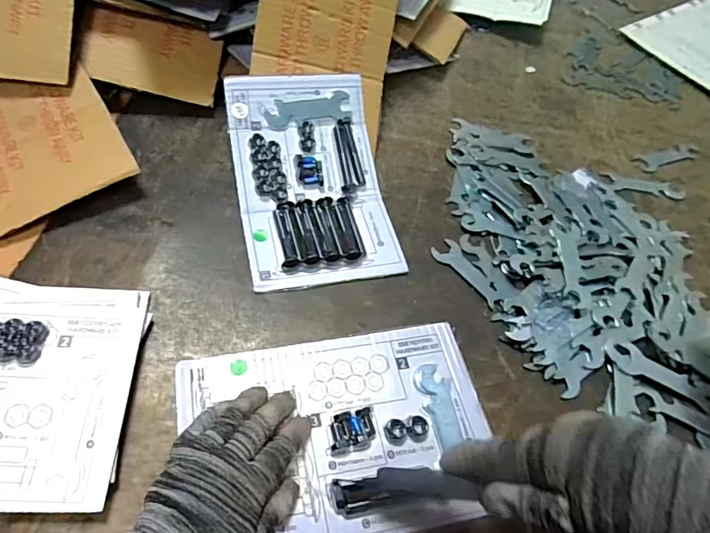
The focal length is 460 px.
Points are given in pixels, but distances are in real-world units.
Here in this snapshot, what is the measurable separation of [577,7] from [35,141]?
83.2cm

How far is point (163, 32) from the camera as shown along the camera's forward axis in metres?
0.498

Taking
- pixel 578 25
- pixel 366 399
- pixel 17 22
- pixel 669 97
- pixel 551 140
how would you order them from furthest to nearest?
pixel 578 25 > pixel 669 97 > pixel 551 140 > pixel 17 22 > pixel 366 399

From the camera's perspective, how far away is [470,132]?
1.897 ft

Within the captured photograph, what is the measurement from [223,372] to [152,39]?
0.385 m

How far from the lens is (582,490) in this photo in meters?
0.237

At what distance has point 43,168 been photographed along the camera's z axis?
41.7 centimetres

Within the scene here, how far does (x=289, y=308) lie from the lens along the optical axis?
1.349 ft

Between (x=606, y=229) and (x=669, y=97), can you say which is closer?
(x=606, y=229)

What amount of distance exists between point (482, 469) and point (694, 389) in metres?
0.268

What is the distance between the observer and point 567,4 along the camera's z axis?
2.613ft

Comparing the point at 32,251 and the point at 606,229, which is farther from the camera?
the point at 606,229

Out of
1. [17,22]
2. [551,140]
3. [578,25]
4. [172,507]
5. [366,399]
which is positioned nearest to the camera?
[172,507]

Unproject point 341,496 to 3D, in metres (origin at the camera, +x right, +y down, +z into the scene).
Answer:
(-0.010, 0.160, 0.321)

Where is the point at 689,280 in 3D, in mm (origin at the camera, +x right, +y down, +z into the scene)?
(320, 13, 484)

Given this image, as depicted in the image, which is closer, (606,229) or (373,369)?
(373,369)

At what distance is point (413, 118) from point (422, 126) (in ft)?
0.056

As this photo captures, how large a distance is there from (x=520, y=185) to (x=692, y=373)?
23.7cm

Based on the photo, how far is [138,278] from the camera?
0.396 metres

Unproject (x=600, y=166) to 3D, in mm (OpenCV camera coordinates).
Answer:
(289, -119, 584)

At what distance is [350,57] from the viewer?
20.11 inches

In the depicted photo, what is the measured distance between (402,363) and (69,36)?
46.0cm

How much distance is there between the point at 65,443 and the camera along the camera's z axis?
30.3 centimetres
